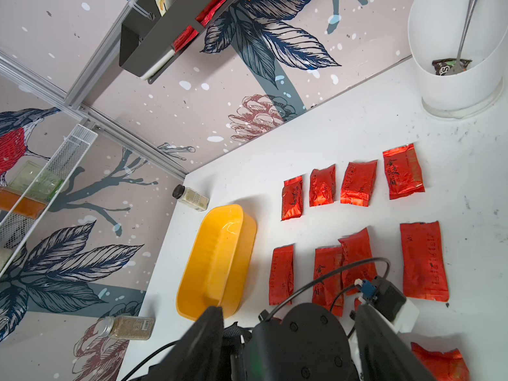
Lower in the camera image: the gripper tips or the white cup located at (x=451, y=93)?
The gripper tips.
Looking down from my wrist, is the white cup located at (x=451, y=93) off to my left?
No.
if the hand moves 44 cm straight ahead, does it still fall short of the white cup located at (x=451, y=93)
No.
